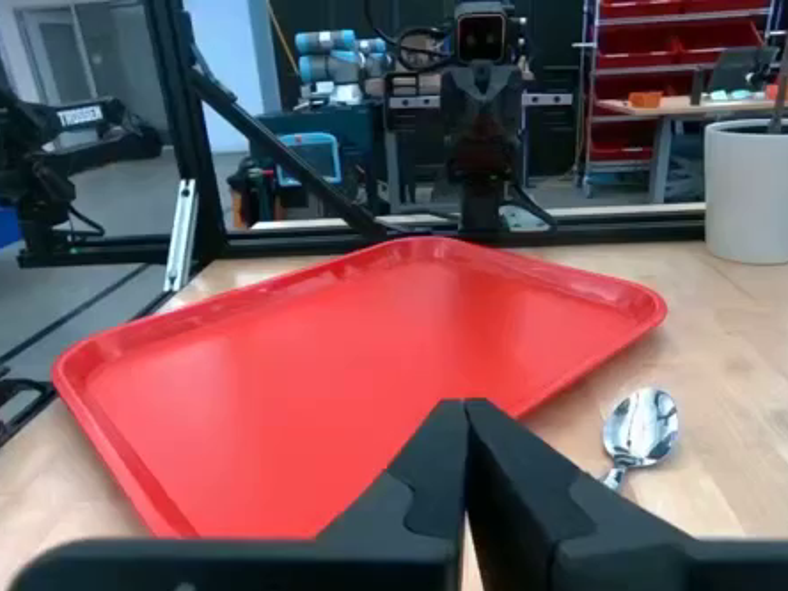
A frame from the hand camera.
Prompt: A person stands in front of the camera, facing it. Which of their hands, left or right, is farther from the tray at pixel (x=252, y=398)?
Response: Left.

Prompt: To centre the tray at pixel (x=252, y=398) in the frame, would a right or left pan of the camera help?
Response: Left.

